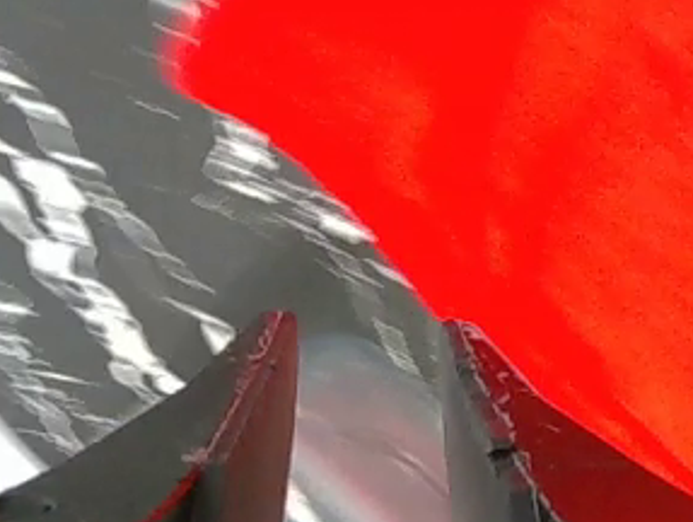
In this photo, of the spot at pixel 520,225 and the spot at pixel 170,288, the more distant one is the spot at pixel 170,288.
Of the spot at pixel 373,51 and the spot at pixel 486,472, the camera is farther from the spot at pixel 373,51.
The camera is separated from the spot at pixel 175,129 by 323 mm.
